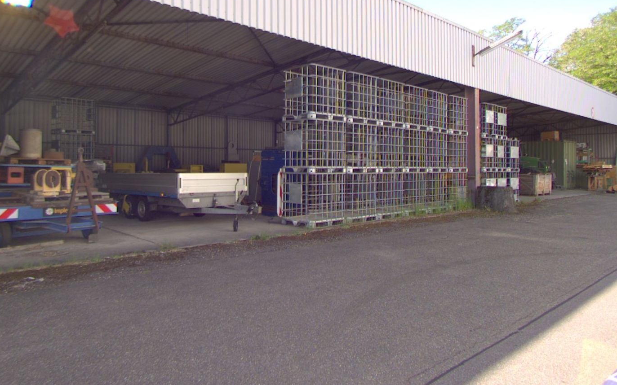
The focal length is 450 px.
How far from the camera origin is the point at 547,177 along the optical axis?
870 inches

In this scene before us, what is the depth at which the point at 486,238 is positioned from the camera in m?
9.10

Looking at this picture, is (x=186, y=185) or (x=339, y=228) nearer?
(x=186, y=185)

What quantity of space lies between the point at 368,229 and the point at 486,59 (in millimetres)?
8887

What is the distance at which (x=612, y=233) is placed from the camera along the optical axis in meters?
10.1

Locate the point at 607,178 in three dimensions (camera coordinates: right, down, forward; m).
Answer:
(18.51, -0.94, 29.82)

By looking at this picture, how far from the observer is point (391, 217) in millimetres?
11605

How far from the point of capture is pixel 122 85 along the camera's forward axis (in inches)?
693

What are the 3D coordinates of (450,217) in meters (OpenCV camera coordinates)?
(3.75, 0.62, 12.48)

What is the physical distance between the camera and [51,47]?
11.8 metres

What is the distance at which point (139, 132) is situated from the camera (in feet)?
69.8

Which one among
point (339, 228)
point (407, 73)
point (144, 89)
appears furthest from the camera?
point (407, 73)

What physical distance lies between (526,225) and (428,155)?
4.34 metres

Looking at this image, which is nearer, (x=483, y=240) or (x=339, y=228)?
(x=483, y=240)

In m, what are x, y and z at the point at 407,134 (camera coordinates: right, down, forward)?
(3.00, -1.74, 13.98)

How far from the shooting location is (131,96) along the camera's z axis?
19.5 metres

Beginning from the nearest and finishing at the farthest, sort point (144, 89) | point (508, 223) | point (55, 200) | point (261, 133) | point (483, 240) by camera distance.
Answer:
point (55, 200), point (483, 240), point (508, 223), point (144, 89), point (261, 133)

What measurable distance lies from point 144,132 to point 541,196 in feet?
58.4

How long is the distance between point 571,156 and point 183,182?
2676 centimetres

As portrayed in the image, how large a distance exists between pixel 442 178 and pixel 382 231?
486 cm

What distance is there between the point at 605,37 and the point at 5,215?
178 ft

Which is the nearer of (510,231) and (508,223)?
(510,231)

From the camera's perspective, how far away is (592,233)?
10.1m
